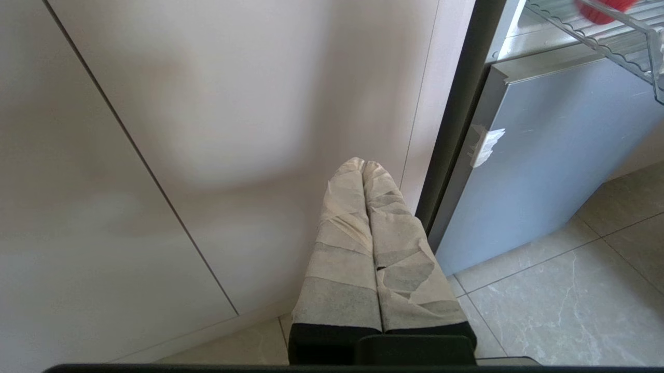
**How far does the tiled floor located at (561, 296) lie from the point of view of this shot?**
111.7 centimeters

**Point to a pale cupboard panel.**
(155, 130)

